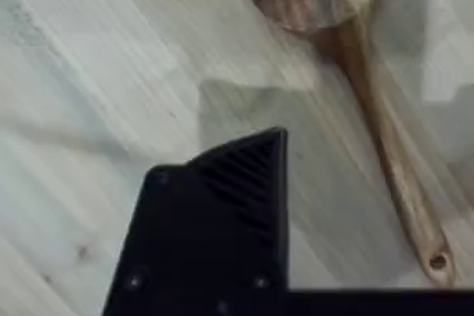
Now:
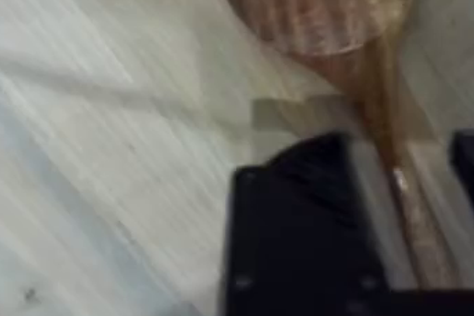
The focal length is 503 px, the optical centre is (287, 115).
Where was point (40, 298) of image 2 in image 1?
[91, 254]
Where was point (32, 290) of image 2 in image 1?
[84, 247]
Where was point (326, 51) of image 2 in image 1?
[318, 27]
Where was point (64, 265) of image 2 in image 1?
[113, 221]
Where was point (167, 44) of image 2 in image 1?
[201, 31]
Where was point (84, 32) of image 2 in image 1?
[139, 24]
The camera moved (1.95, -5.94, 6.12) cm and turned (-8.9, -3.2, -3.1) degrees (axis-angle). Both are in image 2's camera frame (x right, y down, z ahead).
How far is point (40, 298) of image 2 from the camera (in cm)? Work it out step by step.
Match in image 1: (91, 254)
Lens distortion: small
Corrected for the turn = (91, 254) rotated by (8.9, 3.2, 3.1) degrees = (123, 161)
Parallax in y = 161 - 298 = -137 px
Pixels from centre = 161 - 115 = 46 px
Depth = (focal length * move down - pixels from centre * move ahead) / parallax = (503 * (-5.94) - 46 * 6.12) / (-137) = (-2987.82 - 281.52) / (-137) = -3269.34 / (-137) = 23.9 cm
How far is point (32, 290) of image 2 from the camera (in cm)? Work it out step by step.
Match in image 1: (84, 247)
Lens distortion: small
Corrected for the turn = (84, 247) rotated by (8.9, 3.2, 3.1) degrees = (116, 155)
Parallax in y = 155 - 290 = -135 px
Pixels from centre = 155 - 115 = 40 px
Depth = (focal length * move down - pixels from centre * move ahead) / parallax = (503 * (-5.94) - 40 * 6.12) / (-135) = (-2987.82 - 244.8) / (-135) = -3232.62 / (-135) = 23.9 cm
